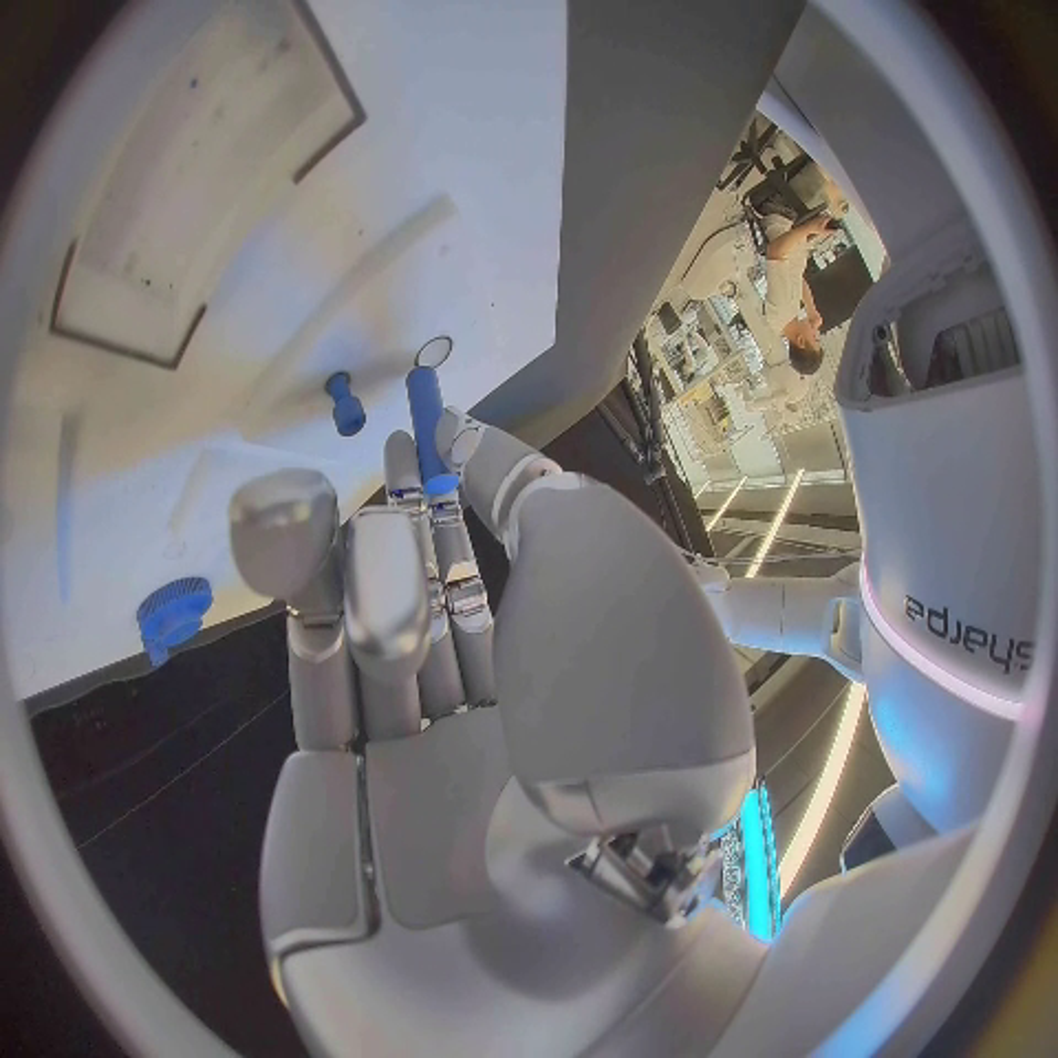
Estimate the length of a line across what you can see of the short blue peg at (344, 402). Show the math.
True size ~ 2.4 cm
Edges: (337, 374), (354, 436)
Size in the image = sqrt((354 - 337)**2 + (436 - 374)**2) = 64 px
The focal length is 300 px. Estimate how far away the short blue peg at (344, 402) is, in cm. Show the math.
Depth = focal length * true size / size in the image = 300 * 2.4 / 64 = 11.2 cm
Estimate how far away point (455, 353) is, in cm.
15.8
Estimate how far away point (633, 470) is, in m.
0.673
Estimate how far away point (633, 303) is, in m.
0.259
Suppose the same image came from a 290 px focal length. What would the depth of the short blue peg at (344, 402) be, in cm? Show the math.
Depth = focal length * true size / size in the image = 290 * 2.4 / 64 = 10.9 cm
